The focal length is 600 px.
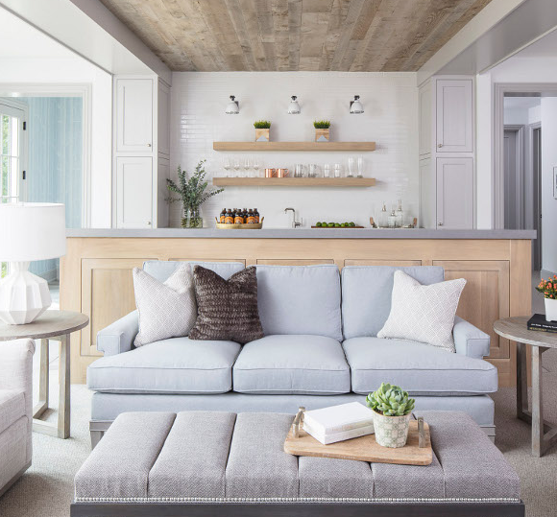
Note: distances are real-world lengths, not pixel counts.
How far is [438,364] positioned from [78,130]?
7679 mm

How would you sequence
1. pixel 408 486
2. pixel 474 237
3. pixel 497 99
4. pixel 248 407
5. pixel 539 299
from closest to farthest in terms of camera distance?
pixel 408 486
pixel 248 407
pixel 474 237
pixel 497 99
pixel 539 299

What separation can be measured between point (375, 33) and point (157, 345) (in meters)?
3.40

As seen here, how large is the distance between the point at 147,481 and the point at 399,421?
807mm

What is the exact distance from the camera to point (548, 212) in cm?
940

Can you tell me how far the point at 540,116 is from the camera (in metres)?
9.71

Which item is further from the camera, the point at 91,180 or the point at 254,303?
the point at 91,180

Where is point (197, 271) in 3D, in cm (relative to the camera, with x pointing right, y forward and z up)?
(-46, 341, -8)

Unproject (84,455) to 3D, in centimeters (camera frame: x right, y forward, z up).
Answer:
(-95, 295, -96)

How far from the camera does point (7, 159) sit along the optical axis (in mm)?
6892

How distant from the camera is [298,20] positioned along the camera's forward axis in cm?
471

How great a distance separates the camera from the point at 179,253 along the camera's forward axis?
410cm

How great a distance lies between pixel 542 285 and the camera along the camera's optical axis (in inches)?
128

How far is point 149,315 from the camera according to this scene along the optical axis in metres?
3.27

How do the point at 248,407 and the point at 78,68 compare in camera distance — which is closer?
the point at 248,407

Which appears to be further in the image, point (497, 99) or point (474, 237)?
point (497, 99)

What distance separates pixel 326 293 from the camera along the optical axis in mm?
3578

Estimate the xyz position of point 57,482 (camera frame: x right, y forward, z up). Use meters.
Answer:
(-0.97, 2.65, -0.99)

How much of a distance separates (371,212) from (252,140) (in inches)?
61.0

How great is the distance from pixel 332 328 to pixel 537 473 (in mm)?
1292

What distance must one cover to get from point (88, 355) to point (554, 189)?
7567 millimetres

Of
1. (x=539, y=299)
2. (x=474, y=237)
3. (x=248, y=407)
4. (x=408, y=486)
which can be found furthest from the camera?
(x=539, y=299)

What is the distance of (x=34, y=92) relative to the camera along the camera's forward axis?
632 centimetres
